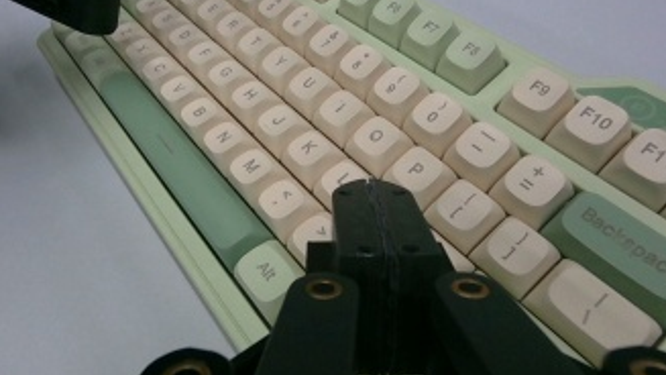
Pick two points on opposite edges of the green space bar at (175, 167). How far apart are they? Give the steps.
Physical size ≈ 1.7 cm
Edges: (161, 179), (198, 150)
Apparent size = √((198 - 161)² + (179 - 150)²) = 47 px
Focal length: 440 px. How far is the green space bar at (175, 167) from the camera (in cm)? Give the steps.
Depth = focal length × physical size / apparent size = 440 × 1.7 / 47 = 15.9 cm
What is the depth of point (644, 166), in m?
0.12
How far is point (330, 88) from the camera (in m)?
0.17
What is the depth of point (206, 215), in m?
0.15
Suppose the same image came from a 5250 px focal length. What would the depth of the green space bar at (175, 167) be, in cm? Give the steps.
Depth = focal length × physical size / apparent size = 5250 × 1.7 / 47 = 189.9 cm
